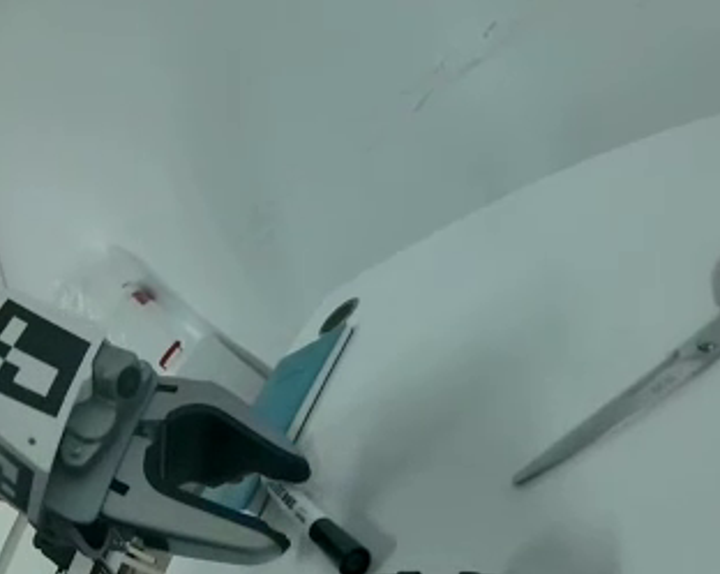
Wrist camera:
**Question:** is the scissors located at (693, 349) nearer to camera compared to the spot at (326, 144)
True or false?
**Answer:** true

